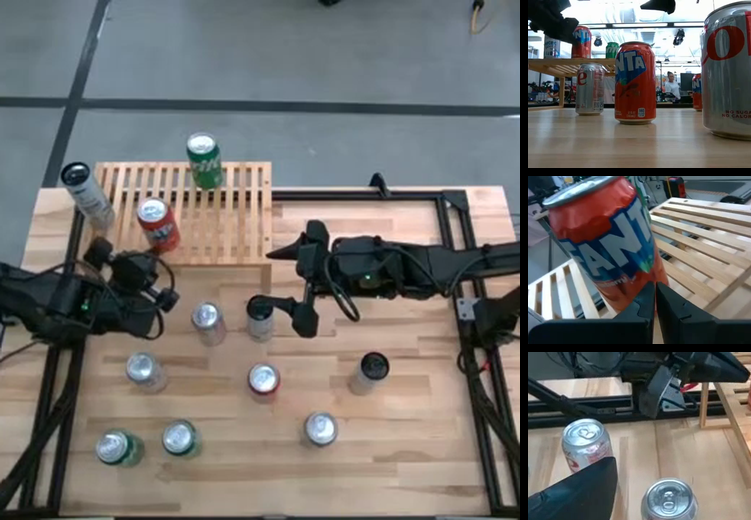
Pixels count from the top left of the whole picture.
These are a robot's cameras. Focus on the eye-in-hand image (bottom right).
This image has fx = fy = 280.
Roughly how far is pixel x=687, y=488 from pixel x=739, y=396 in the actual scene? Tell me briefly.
The vector from pixel x=687, y=488 to pixel x=739, y=396 has a length of 151 millimetres.
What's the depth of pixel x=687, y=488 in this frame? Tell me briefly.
Looking through the camera, pixel x=687, y=488 is about 319 millimetres away.
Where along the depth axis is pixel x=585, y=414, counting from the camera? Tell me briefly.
Pixel x=585, y=414 is at a depth of 594 millimetres.
